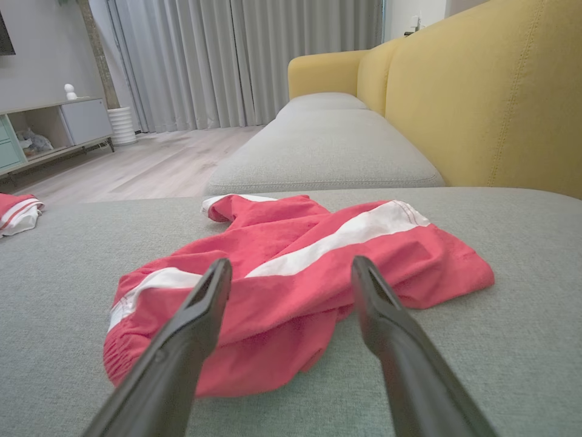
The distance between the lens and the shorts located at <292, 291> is 7.1 inches.
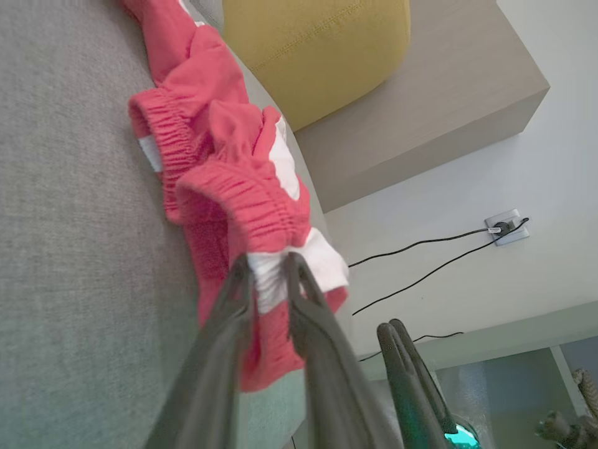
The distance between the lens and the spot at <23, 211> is 4.1 inches.
